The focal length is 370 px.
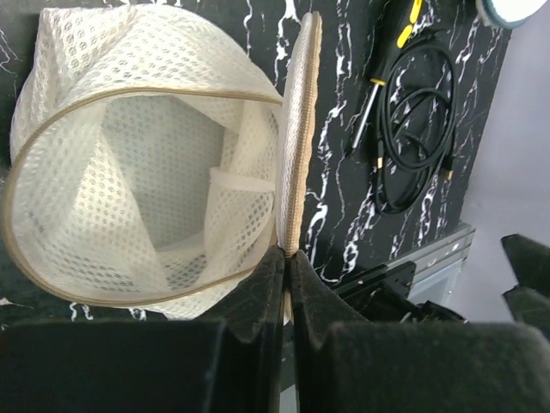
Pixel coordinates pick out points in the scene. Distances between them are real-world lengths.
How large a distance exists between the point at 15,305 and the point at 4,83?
12.6 cm

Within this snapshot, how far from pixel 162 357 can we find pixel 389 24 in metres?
0.351

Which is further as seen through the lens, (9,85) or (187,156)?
(187,156)

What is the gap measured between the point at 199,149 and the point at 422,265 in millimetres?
448

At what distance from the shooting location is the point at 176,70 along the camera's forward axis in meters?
0.173

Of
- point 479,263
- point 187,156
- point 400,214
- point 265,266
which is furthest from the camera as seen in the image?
point 479,263

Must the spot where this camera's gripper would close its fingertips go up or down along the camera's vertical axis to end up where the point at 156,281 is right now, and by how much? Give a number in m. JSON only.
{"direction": "down", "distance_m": 0.027}

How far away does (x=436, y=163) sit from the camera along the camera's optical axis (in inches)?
18.52

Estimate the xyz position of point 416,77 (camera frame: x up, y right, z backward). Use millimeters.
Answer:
(138, 151, -389)

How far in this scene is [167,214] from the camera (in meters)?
0.253

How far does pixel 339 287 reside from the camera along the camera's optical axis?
0.442 meters

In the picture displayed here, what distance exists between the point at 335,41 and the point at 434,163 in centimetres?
24.4

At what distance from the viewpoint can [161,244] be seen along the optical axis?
255 mm

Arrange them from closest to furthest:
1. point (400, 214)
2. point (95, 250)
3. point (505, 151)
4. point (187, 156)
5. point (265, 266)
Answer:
point (265, 266) < point (95, 250) < point (187, 156) < point (400, 214) < point (505, 151)

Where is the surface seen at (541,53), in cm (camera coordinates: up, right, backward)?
(22.0, 38.5, -51.4)

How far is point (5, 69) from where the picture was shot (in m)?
0.182

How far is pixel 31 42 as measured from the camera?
185mm

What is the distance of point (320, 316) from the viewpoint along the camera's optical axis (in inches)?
3.11

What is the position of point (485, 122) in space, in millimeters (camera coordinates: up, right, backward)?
(124, 311, -533)

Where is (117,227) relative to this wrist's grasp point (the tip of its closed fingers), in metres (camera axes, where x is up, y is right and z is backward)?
(0.007, -0.099, -0.076)

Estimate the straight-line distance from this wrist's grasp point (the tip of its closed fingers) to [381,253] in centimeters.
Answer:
35.6

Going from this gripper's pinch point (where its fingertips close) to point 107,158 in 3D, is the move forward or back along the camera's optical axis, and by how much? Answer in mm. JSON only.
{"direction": "forward", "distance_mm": 68}

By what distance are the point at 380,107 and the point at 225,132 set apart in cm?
17.1

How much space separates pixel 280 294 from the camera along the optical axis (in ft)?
0.335

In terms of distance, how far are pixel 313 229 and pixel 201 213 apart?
5.45 inches

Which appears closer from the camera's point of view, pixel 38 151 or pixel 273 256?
pixel 273 256

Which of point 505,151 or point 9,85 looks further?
point 505,151
